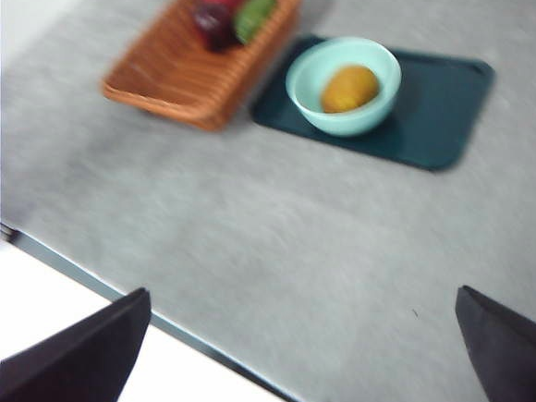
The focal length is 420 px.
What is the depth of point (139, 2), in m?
0.761
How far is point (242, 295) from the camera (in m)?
0.411
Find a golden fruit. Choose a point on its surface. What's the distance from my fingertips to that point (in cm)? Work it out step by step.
Where the fingertips would meet: pixel (306, 300), depth ≈ 12.3 cm
Golden fruit: pixel (254, 18), depth ≈ 55.6 cm
Ahead = object depth - fingertip depth = 55.6 - 12.3 = 43.3 cm
Right of the fingertips ≈ -6.5 cm
Down from the fingertips ≈ -27.2 cm
Distance = sqrt(ahead^2 + right^2 + down^2) = sqrt(43.3^2 + (-6.5)^2 + (-27.2)^2) = 51.5 cm
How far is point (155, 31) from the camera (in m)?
0.590
